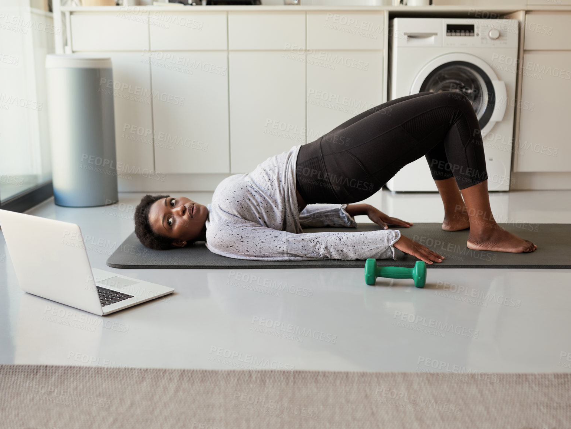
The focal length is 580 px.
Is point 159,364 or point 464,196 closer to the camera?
point 159,364

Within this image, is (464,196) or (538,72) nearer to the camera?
(464,196)

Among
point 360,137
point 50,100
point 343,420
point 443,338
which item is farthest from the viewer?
point 50,100

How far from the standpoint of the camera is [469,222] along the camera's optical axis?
2.36 metres

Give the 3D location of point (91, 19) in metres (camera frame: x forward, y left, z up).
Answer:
(3.59, 1.20, 1.20)

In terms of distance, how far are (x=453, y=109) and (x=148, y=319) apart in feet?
4.18

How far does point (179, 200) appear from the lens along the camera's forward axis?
2.20 m

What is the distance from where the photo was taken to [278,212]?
2158mm

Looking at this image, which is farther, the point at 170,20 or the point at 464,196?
the point at 170,20

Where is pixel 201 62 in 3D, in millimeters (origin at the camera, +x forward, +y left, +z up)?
(3692, 530, 964)

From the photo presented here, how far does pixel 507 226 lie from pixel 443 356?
1507 mm

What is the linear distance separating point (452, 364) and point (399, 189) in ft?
8.26

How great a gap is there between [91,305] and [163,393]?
0.50 meters

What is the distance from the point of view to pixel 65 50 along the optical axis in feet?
12.1

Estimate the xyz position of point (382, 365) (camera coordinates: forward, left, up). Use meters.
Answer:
(1.37, -0.23, -0.36)

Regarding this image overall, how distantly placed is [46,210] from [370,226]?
1.85 m

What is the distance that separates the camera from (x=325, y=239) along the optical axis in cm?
208

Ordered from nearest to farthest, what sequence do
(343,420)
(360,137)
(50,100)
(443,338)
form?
(343,420)
(443,338)
(360,137)
(50,100)

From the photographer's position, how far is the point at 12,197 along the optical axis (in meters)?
3.14

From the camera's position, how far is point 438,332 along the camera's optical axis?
1.56m

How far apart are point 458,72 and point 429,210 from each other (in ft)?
3.46

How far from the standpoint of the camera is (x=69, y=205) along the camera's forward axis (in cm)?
339

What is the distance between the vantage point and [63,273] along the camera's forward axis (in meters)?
1.66
